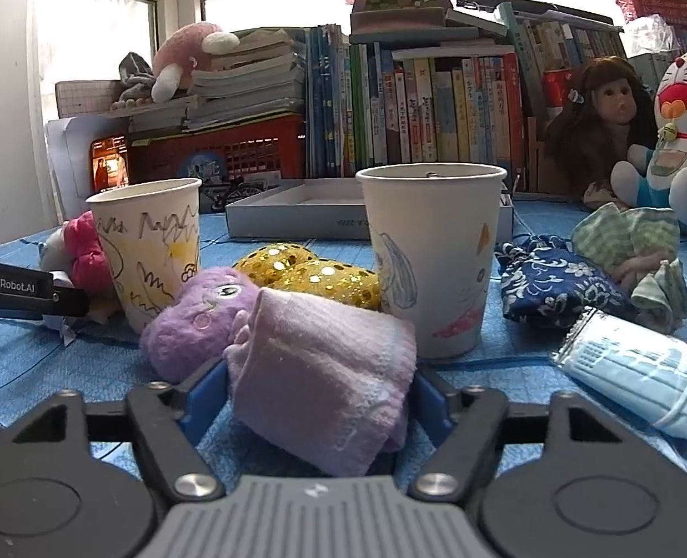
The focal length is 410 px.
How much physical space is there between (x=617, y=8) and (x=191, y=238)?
0.919 m

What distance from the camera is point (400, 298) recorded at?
7.92 inches

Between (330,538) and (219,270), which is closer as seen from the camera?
(330,538)

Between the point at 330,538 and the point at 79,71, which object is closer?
the point at 330,538

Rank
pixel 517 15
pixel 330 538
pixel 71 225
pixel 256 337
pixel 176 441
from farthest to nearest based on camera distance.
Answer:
1. pixel 517 15
2. pixel 71 225
3. pixel 256 337
4. pixel 176 441
5. pixel 330 538

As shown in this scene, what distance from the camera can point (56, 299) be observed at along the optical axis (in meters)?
0.180

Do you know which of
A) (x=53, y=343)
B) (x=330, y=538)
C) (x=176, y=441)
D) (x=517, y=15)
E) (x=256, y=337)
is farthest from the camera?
(x=517, y=15)

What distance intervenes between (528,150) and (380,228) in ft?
1.691

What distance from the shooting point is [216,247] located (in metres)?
0.418

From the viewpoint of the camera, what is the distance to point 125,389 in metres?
0.185

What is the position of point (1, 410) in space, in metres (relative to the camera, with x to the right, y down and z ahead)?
(-0.180, 0.072, 0.156)

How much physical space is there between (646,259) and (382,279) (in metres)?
0.161

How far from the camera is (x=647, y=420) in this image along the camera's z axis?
5.01 inches

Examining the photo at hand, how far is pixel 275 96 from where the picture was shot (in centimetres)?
61.8

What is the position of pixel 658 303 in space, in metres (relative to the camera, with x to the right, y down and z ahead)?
(0.169, 0.014, 0.174)

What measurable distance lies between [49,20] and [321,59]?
0.531 m

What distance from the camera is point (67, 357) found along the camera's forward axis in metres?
0.214

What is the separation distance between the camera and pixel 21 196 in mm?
508

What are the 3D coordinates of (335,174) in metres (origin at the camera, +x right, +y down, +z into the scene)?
(-0.012, -0.173, 0.669)

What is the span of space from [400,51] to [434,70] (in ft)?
0.211

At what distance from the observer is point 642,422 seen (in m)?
0.130

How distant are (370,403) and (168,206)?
167 mm

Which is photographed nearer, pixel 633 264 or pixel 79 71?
pixel 633 264
